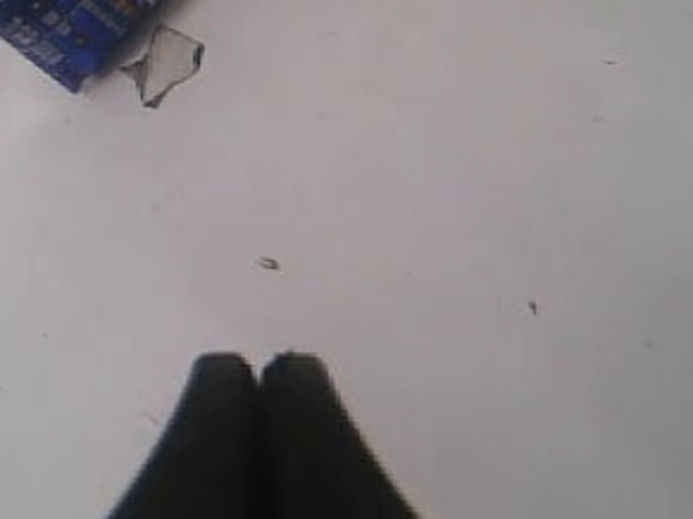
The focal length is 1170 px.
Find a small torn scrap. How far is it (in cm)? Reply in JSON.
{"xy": [175, 60], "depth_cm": 28.7}
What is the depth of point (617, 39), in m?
0.226
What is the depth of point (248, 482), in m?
0.090
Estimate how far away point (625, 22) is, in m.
0.227
